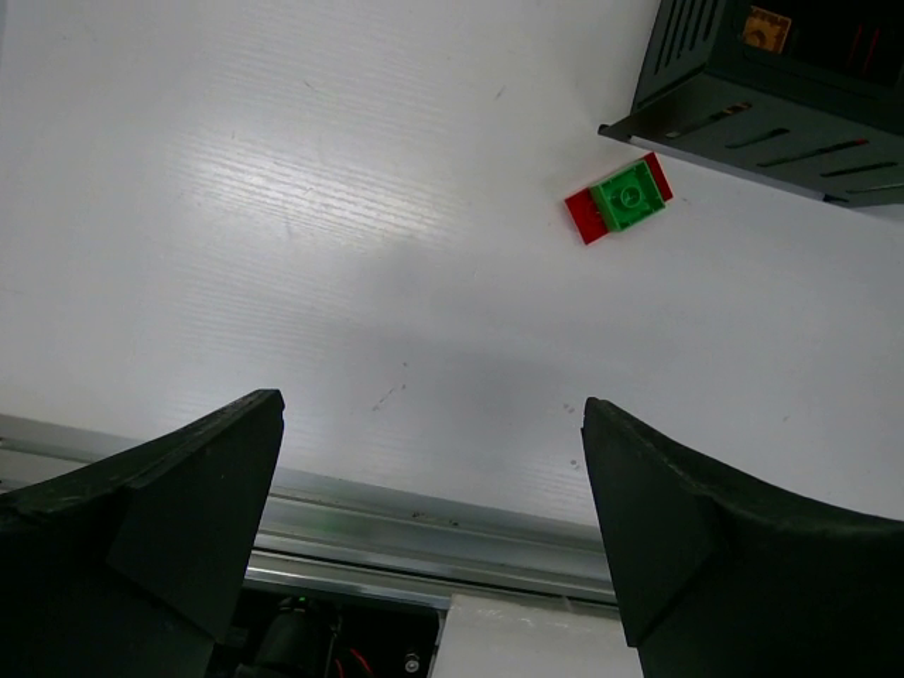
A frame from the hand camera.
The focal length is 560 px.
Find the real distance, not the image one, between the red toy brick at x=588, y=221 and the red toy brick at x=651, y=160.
5 cm.
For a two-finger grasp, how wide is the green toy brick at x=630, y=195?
4 cm.
